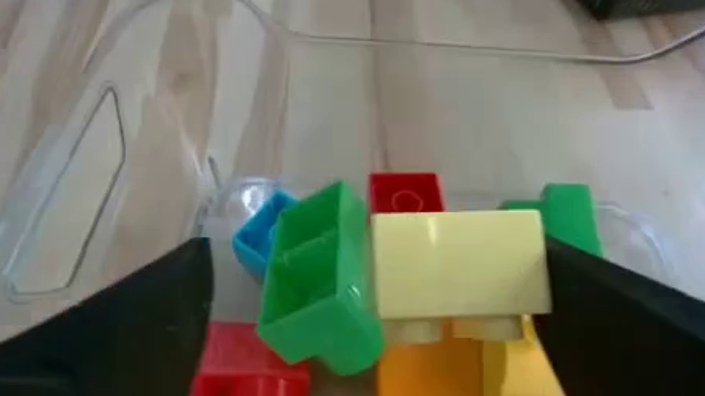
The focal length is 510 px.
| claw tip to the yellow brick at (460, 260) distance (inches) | 0.8 |
